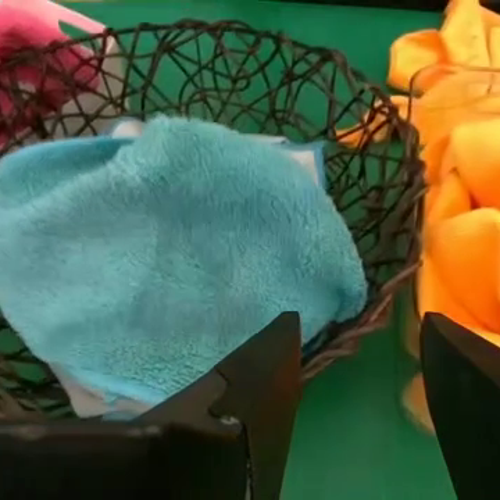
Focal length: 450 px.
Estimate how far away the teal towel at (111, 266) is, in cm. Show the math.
Real size ~ 15.6 cm
Edges: (2, 312), (313, 183)
Apparent size = sqrt((313 - 2)**2 + (312 - 183)**2) = 337 px
Distance from the camera = focal length * real size / apparent size = 450 * 15.6 / 337 = 20.8 cm
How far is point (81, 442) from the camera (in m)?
0.04
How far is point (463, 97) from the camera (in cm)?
41.3
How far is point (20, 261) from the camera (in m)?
0.20
